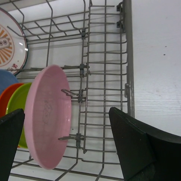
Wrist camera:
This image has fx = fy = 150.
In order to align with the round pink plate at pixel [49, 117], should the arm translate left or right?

Relative to my fingers, the round pink plate at pixel [49, 117] is on my left.

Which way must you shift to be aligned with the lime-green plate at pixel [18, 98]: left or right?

The lateral correction needed for the lime-green plate at pixel [18, 98] is to the left.

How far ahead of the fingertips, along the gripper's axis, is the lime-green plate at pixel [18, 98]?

In the pointing direction, the distance still to close between the jaws and the lime-green plate at pixel [18, 98] is 9.5cm.

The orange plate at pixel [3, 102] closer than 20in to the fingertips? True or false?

True

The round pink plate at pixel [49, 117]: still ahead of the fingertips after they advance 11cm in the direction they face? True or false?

False

